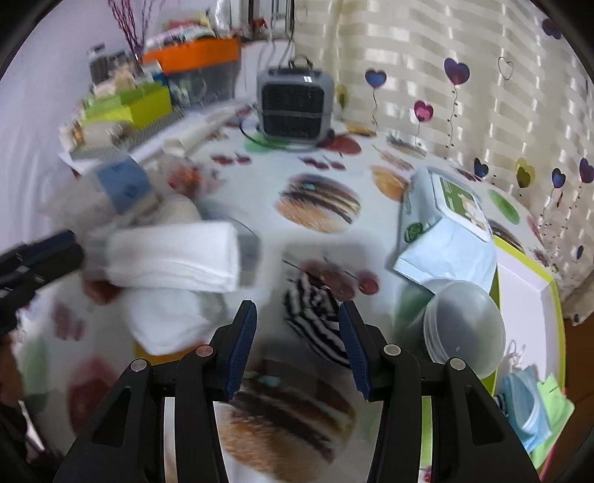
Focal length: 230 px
What's the distance to the point at (107, 188) from the camera position?
a: 10.5in
b: 7.1in
Answer:
b
What's the distance to the point at (259, 233) from the camera position?
a: 8.8in
b: 17.5in
Answer:
a
What's the distance to the point at (216, 285) from the camera position?
a: 21.9in
b: 10.9in
c: 5.5in
Answer:
c
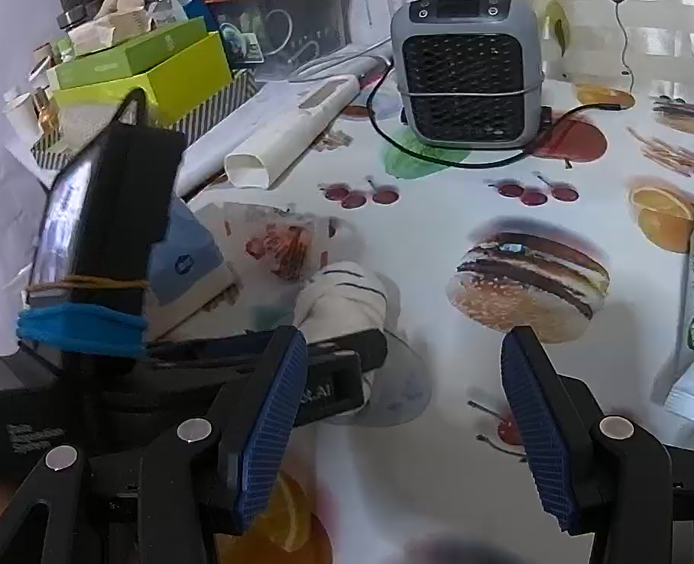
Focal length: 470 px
What's the distance to the point at (637, 92) from the camera position?
a: 28.8in
b: 16.3in
Answer:
b
What's the distance to the point at (267, 27) from the camera position?
a: 11.6in
b: 47.8in
c: 97.2in
d: 23.5in
Answer:
d
What's the distance to the point at (572, 290) from the camera position?
a: 10.1in
b: 5.0in
Answer:
a
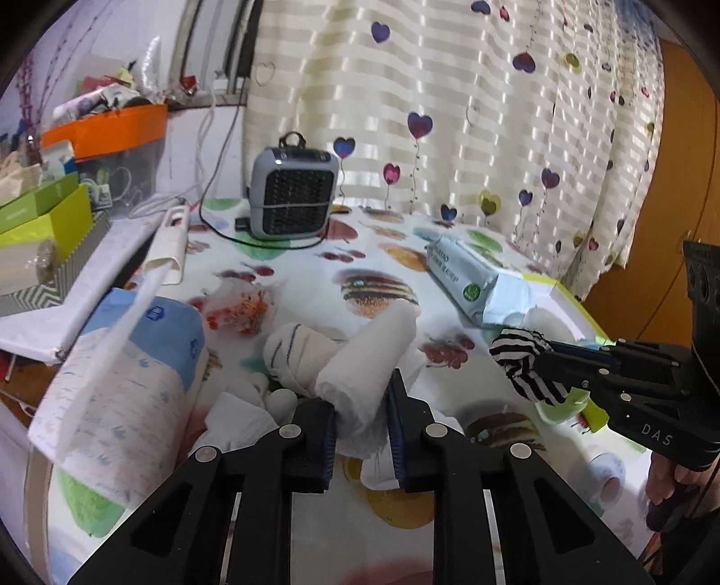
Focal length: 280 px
What's the distance to the point at (292, 187) from the camera position?
a: 12.9in
b: 24.2in
Answer:
a
What's the distance to the point at (344, 332) from the camera position?
a: 10.5in
b: 20.0in
Answer:
a
What's the distance to the point at (129, 263) from the camera position?
a: 12.3in
b: 52.1in
c: 107.6in
d: 25.3in
Answer:
a
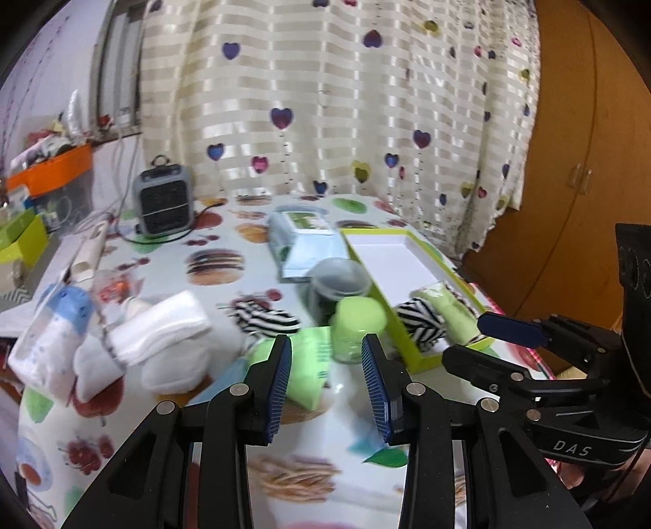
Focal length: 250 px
What's the distance to the point at (258, 119) from the camera position?
a: 4.6in
b: 21.3in
c: 12.8in
d: 7.6in
Answer:
b
What's the distance to the point at (346, 346) from the camera position?
a: 18.0in
b: 9.4in
Answer:
b
What's the distance to the point at (389, 95) from the camera position?
a: 4.4in
b: 12.6in
c: 21.4in
d: 7.5in
Answer:
c
